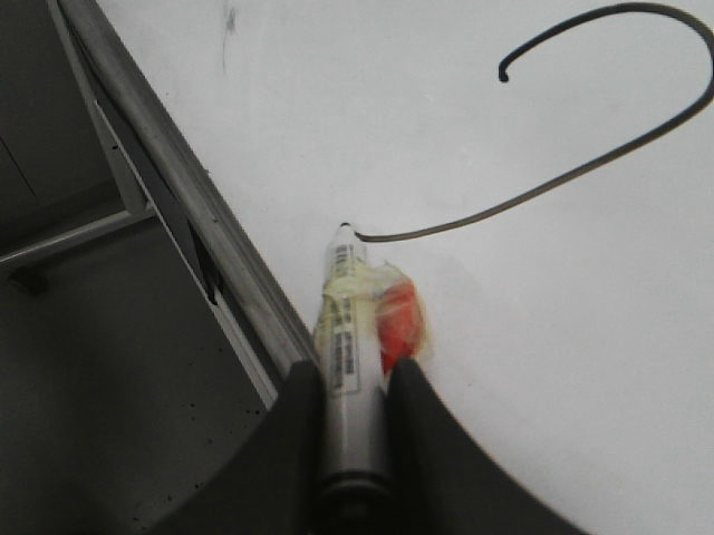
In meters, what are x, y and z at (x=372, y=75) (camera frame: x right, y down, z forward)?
(0.007, -0.068, 0.207)

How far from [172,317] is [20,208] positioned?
0.353 meters

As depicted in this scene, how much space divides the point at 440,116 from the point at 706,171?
0.082m

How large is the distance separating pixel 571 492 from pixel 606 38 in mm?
133

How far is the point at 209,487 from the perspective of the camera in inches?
3.60

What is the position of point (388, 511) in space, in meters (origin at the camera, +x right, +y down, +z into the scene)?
(0.007, 0.051, 0.111)

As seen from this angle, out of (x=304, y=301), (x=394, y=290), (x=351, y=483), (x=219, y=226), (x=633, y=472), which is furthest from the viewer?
(x=219, y=226)

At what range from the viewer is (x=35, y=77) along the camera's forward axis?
84.9cm

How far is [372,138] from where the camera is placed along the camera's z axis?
206mm

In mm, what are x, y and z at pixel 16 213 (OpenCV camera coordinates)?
(-653, -80, 1072)

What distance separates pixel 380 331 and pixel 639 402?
7.3 centimetres

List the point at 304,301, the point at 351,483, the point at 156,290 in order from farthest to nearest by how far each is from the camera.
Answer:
the point at 156,290
the point at 304,301
the point at 351,483

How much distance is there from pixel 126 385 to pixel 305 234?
38.83 inches

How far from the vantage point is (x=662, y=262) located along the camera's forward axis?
0.151 metres

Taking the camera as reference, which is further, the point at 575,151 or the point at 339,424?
the point at 575,151

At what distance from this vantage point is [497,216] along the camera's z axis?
17.8cm

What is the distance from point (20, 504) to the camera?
0.947 metres

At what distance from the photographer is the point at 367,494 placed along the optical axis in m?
0.110

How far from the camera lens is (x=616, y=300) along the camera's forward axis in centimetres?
15.7

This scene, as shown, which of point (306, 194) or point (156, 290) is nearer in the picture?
point (306, 194)

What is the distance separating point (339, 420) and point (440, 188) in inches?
3.64

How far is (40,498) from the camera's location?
95.5 cm

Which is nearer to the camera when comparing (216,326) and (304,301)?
(304,301)
